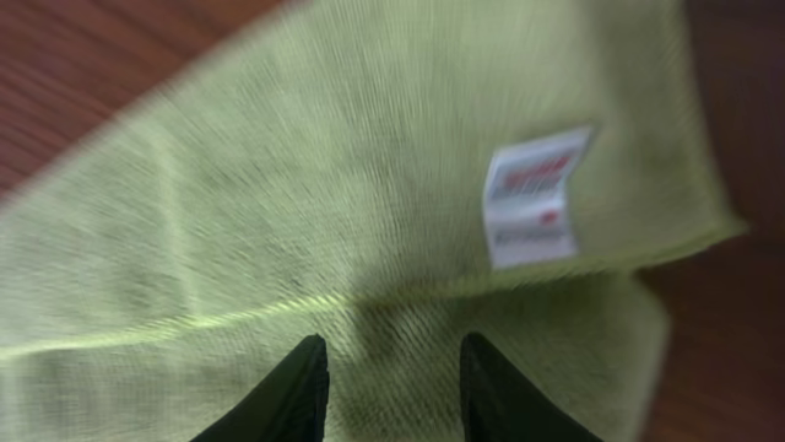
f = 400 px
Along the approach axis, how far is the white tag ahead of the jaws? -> 1.8 inches
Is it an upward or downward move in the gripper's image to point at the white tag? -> Up
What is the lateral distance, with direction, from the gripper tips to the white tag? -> Right by 1.8 inches
